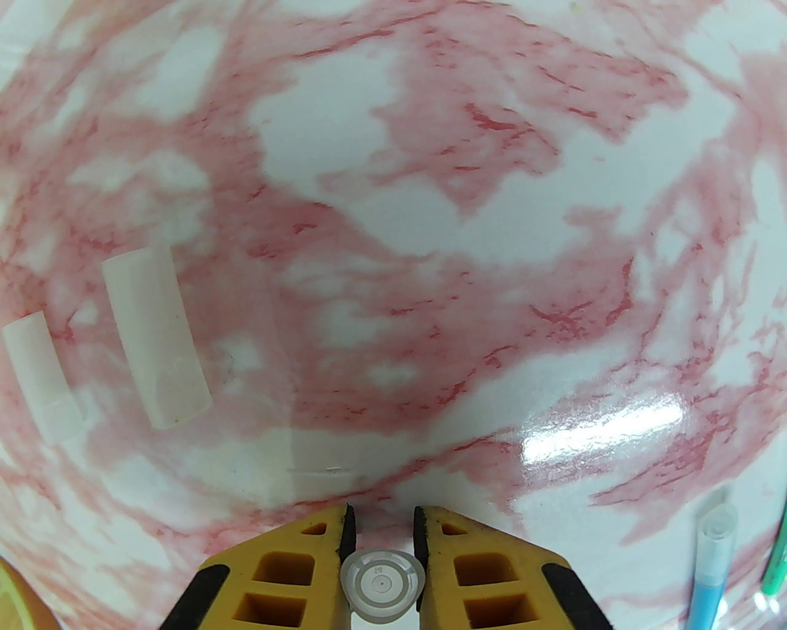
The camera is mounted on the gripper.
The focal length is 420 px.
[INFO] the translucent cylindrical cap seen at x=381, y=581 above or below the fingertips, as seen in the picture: below
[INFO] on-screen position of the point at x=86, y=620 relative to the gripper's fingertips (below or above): below
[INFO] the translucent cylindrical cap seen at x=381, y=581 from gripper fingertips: 29 mm
